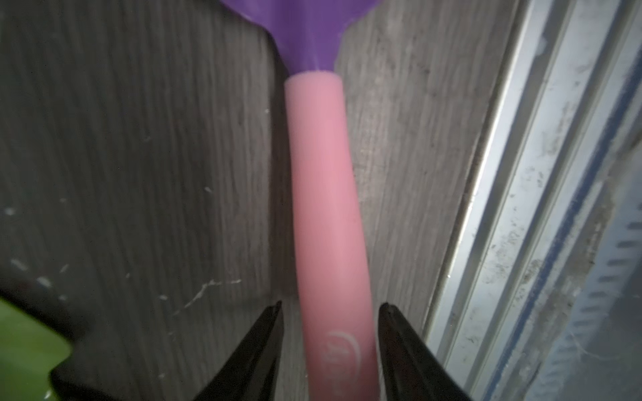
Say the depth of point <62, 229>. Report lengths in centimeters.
Estimated at 7.5 cm.
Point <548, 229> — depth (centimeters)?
Around 11.6 cm.
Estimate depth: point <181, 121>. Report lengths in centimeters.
I'd estimate 7.1 cm.
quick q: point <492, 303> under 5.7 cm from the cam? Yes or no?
No.
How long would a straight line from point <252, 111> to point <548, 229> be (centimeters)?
It's about 15.2 cm.
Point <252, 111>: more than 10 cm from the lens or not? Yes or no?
No.
